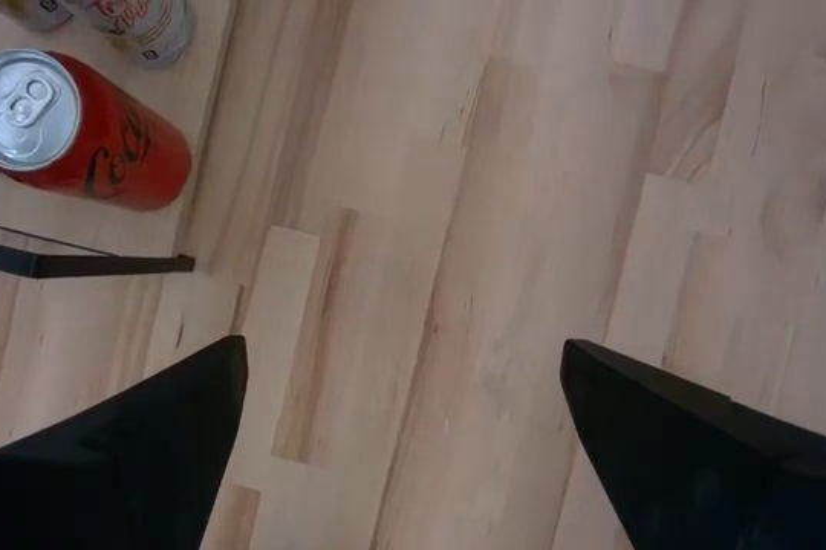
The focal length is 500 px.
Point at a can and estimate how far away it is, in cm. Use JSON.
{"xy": [57, 127], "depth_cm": 21.4}
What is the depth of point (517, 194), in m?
0.380
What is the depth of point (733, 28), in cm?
37.6
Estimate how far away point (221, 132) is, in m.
0.381
